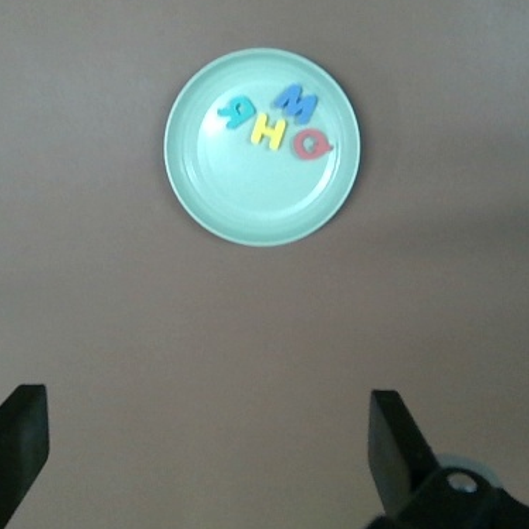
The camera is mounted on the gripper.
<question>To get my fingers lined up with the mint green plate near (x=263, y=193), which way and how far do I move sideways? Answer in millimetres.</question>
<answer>It comes to 30 mm right.</answer>
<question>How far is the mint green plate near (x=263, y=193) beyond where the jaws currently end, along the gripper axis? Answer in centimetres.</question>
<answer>I'd say 42.5 cm.</answer>
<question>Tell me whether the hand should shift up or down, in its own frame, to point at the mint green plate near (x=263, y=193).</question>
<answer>Go up.</answer>
